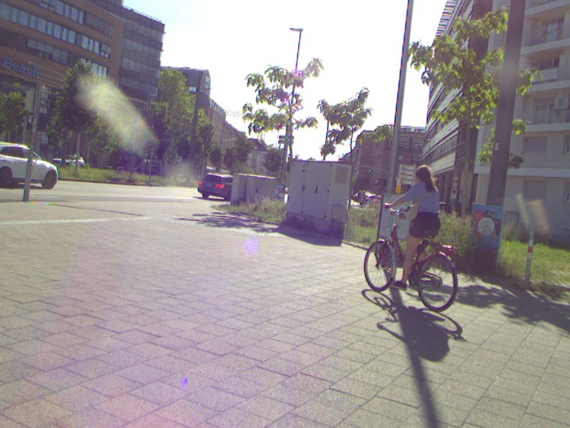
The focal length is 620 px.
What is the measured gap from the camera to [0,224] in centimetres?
1136

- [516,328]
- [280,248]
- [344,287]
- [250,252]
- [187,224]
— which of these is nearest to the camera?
[516,328]

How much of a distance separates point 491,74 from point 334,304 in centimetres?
909

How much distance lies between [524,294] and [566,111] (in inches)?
1424

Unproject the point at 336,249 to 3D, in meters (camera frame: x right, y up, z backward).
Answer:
(1.09, -0.72, -13.50)

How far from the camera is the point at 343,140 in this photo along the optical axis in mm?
31112

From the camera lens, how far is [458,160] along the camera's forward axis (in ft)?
177

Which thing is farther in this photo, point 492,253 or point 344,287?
point 492,253

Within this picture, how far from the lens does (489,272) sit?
11.8 m

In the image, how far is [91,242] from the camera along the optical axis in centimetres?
1013

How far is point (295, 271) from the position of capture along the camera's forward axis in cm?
946

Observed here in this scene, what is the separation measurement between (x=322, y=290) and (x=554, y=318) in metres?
2.90

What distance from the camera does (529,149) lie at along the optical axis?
45643mm

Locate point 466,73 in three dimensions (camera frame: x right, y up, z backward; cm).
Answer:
(428, 321, -1486)

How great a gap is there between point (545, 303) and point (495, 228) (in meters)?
3.11

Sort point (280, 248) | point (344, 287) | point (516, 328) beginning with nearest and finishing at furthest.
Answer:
point (516, 328) < point (344, 287) < point (280, 248)

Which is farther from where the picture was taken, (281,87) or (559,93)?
(559,93)

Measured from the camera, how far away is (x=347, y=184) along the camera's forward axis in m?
16.7

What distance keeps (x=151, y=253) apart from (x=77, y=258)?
1.44 m

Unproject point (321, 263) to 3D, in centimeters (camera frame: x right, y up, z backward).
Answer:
(62, -82, -1076)

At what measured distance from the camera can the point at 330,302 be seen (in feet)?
24.2

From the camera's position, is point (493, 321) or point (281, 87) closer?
point (493, 321)

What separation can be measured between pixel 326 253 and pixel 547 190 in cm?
3650
